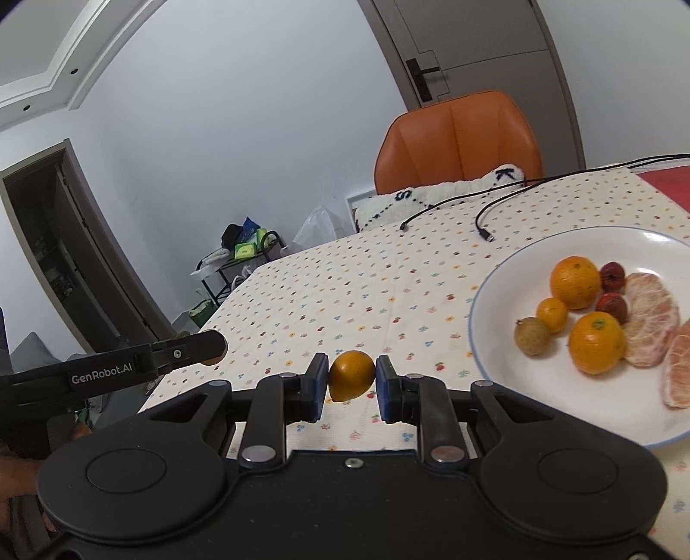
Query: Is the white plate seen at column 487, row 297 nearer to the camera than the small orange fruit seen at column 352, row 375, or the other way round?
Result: Going with the small orange fruit.
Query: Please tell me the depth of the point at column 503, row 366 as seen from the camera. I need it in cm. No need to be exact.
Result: The depth is 18 cm.
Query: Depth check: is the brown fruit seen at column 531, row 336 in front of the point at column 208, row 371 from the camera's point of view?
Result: Yes
